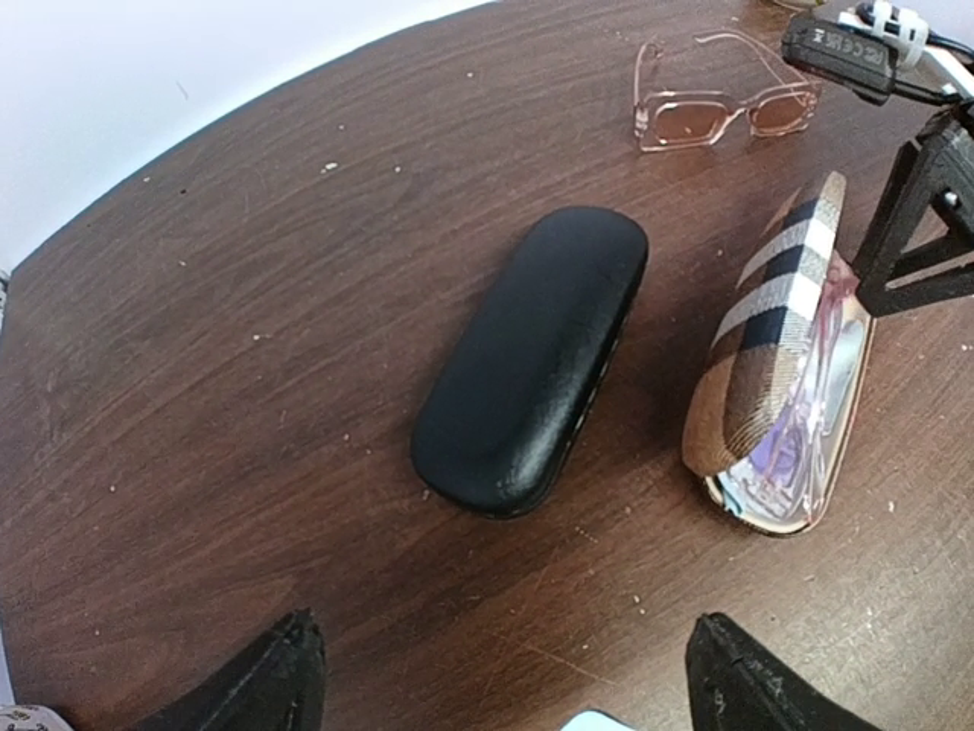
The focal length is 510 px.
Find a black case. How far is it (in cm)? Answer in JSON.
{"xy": [502, 414], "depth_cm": 19.9}
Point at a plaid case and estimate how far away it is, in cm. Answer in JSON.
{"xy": [763, 341], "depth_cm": 15.1}
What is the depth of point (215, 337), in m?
0.28
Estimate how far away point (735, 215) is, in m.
0.27
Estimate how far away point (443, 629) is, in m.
0.20
